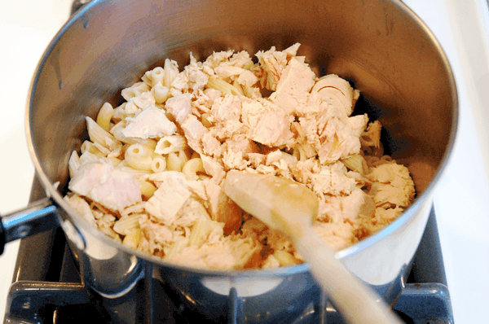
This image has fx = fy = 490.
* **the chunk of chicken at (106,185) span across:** 0.021m
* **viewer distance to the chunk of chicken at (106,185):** 0.255m
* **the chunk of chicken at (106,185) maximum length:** 0.037m
